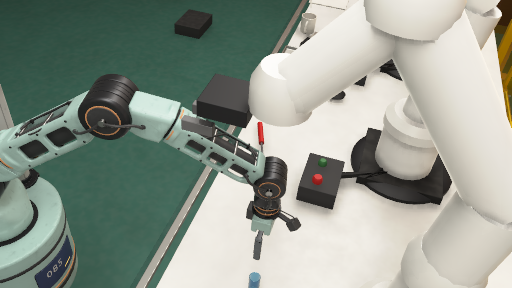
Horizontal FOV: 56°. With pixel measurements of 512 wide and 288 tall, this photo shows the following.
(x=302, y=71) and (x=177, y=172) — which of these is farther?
(x=177, y=172)

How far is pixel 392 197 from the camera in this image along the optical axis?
5.522 feet

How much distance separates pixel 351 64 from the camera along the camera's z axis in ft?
2.217

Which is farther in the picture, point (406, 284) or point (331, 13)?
point (331, 13)

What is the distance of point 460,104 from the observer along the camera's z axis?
0.657 m

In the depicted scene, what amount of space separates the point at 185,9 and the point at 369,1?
12.963 feet

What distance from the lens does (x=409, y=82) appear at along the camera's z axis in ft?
2.216

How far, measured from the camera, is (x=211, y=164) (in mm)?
1024

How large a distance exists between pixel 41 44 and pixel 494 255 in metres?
3.711

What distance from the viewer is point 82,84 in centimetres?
337.7

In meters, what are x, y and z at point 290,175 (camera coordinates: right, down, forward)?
(0.125, 0.115, 1.749)

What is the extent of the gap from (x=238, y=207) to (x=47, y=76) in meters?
2.400

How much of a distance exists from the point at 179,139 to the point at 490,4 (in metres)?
0.955

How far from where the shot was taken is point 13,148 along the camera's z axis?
3.367 ft

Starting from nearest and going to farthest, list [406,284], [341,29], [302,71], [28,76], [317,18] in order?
1. [341,29]
2. [302,71]
3. [406,284]
4. [317,18]
5. [28,76]

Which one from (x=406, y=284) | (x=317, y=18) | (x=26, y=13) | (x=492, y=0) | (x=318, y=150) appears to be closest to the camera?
(x=406, y=284)

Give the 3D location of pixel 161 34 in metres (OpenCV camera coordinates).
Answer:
(-0.783, -0.908, 3.986)

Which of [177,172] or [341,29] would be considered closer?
[341,29]

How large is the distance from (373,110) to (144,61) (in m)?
2.131

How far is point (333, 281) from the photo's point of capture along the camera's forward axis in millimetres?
1426

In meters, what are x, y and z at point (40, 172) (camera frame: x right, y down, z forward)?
(-1.217, 0.161, 2.716)

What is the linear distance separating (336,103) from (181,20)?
2.296 m

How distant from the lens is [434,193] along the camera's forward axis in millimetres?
1685
